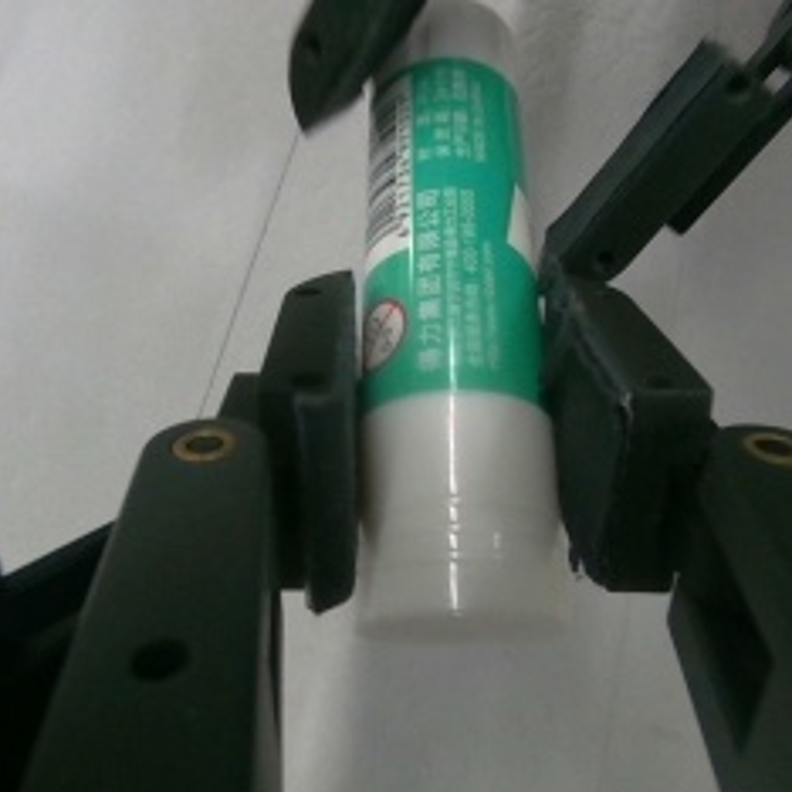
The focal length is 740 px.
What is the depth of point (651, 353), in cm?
7.7
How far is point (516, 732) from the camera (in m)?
0.135
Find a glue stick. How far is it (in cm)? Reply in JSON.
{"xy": [462, 577], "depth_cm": 7.3}
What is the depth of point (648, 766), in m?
0.134
